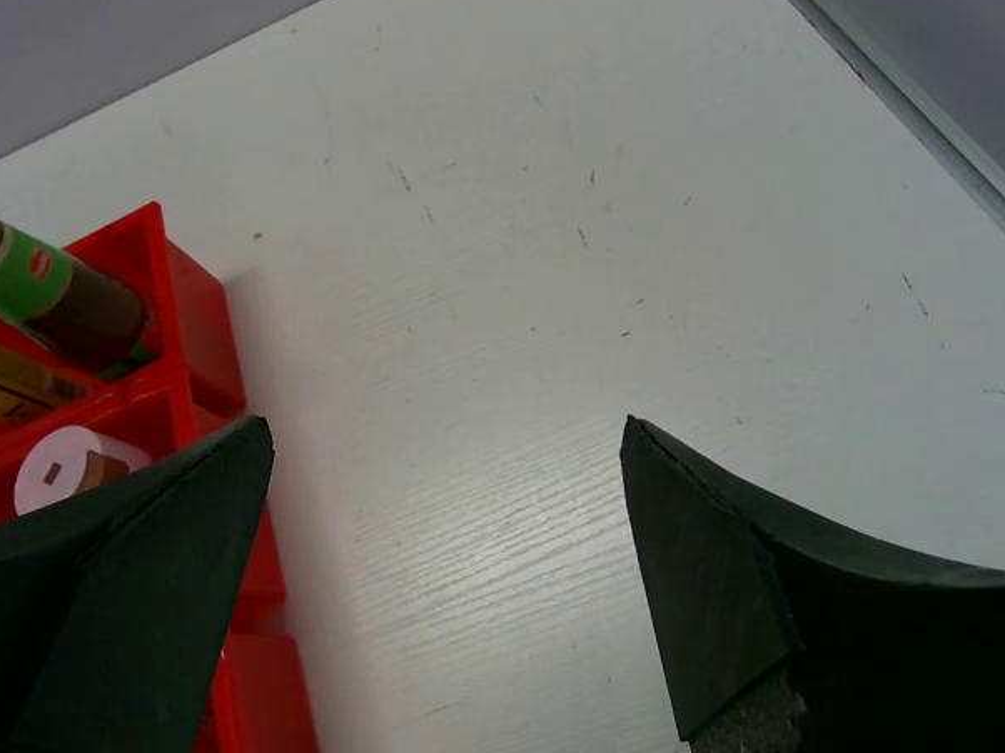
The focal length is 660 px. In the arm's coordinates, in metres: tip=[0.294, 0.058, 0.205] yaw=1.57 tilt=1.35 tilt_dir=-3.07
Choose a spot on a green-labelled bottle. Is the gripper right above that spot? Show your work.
Green-labelled bottle: pixel (35, 281)
Going straight down, the gripper lands at: (573, 564)
Offset right in the image ~ -0.212 m
Offset up in the image ~ 0.107 m
Image right, in the arm's axes = (cos(yaw), sin(yaw)) = (cos(1.57), sin(1.57)) = (0.001, 1.000)
Image up, in the arm's axes = (-sin(yaw), cos(yaw)) = (-1.000, 0.001)
Move = offset right * image right + offset up * image up = -0.212 * (0.001, 1.000) + 0.107 * (-1.000, 0.001) = (-0.107, -0.212) m
New position = tip + move = (0.294, 0.058) + (-0.107, -0.212) = (0.187, -0.154) m
Distance to move = sqrt((-0.107)**2 + (-0.212)**2) = 0.237 m
Lined up (within 0.02 m)? 0.237 >= 0.02, so no
